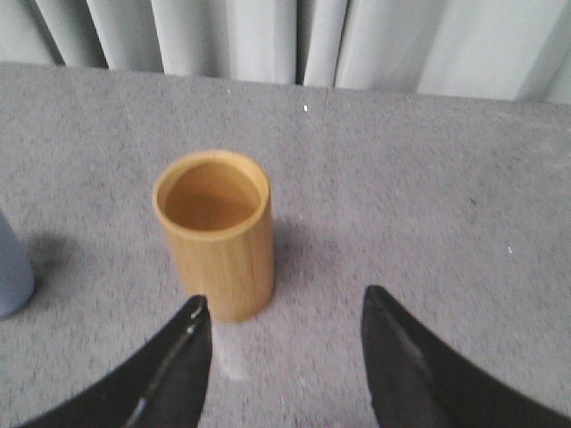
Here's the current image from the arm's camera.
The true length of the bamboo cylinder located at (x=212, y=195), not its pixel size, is 5.4 inches.
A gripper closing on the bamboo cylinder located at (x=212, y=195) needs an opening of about 2.9 inches.
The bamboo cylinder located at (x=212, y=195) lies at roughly 13.5 inches from the camera.
